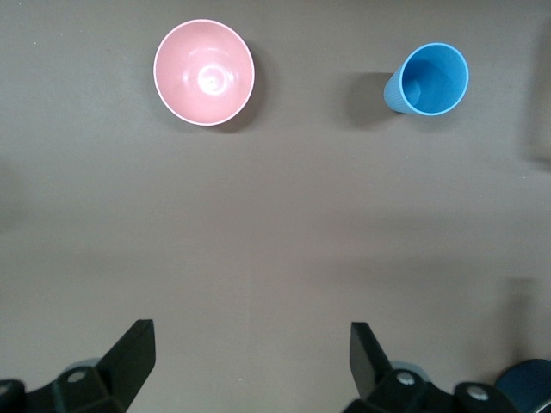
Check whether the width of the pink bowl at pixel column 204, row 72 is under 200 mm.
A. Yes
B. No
A
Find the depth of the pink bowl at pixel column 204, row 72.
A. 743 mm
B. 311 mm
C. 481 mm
C
